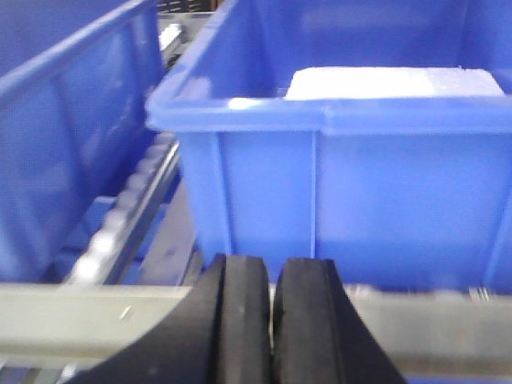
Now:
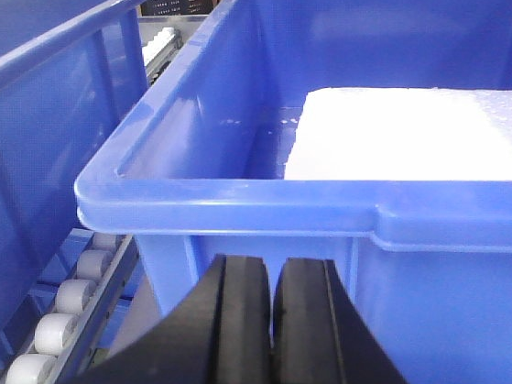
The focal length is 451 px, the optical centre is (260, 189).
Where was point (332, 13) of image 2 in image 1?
[317, 8]
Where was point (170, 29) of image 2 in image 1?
[177, 25]
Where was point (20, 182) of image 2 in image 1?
[81, 131]
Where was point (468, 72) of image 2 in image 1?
[429, 57]
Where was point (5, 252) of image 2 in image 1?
[71, 180]
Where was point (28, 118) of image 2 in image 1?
[86, 84]
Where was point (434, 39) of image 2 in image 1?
[401, 30]
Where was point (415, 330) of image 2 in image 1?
[355, 200]
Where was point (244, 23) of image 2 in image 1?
[244, 15]
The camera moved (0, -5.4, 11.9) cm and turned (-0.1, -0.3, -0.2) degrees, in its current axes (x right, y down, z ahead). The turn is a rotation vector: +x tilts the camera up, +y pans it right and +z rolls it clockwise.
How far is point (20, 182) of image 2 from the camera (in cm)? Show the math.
In image 1: (81, 131)
Lens distortion: small
With the camera's turn undone = (81, 131) rotated by (0.1, 0.3, 0.2) degrees = (84, 130)
Disparity in x = 84 - 20 = 64 px
Pixels from centre = 84 - 260 = -176 px
Depth = (focal length * move right - pixels from centre * move ahead) / disparity = (451 * 0 - (-176) * 11.9) / 64 = (0 - (-2094.4)) / 64 = 2094.4 / 64 = 32.7 cm
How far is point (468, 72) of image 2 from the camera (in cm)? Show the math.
In image 1: (429, 57)
Lens distortion: small
With the camera's turn undone = (429, 57) rotated by (0.1, 0.3, 0.2) degrees = (432, 56)
Disparity in x = 432 - 468 = -36 px
Pixels from centre = 432 - 260 = 172 px
Depth = (focal length * move right - pixels from centre * move ahead) / disparity = (451 * 0 - 172 * 11.9) / (-36) = (0 - 2046.8) / (-36) = -2046.8 / (-36) = 56.9 cm
